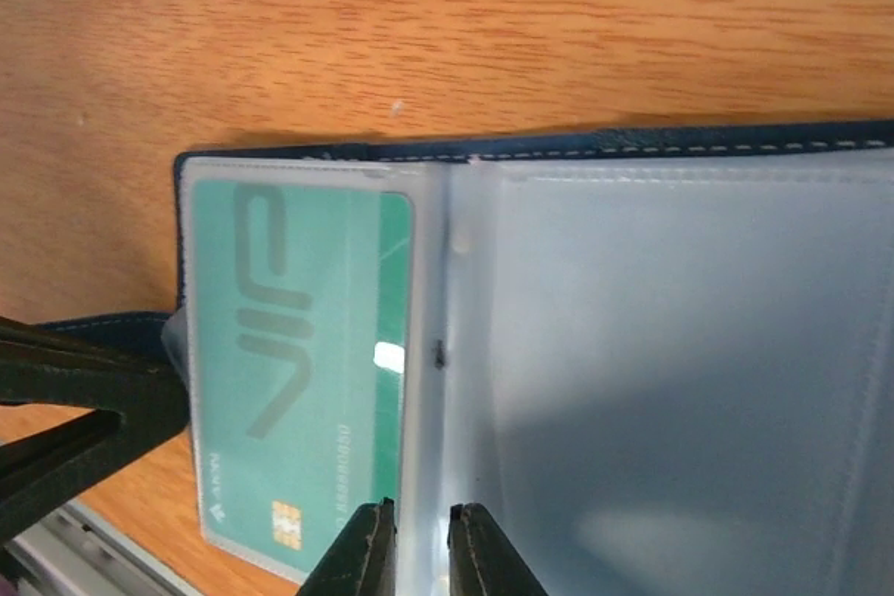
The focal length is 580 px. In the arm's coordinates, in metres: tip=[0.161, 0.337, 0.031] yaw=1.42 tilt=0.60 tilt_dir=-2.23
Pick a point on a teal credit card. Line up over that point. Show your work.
Teal credit card: pixel (298, 267)
Where the gripper would land: (467, 495)
Gap right in the image ≈ -0.033 m
Gap up in the image ≈ 0.043 m
Image right, in the arm's axes = (cos(yaw), sin(yaw)) = (cos(1.42), sin(1.42)) = (0.150, 0.989)
Image up, in the arm's axes = (-sin(yaw), cos(yaw)) = (-0.989, 0.150)
Move = gap right · image right + gap up · image up = -0.033 · (0.150, 0.989) + 0.043 · (-0.989, 0.150) = (-0.047, -0.026) m
New position = tip + move = (0.161, 0.337) + (-0.047, -0.026) = (0.114, 0.311) m
Length of the move = √((-0.047)² + (-0.026)²) = 0.054 m
Lined up before moving (within 0.02 m)? 0.054 ≥ 0.02, so no
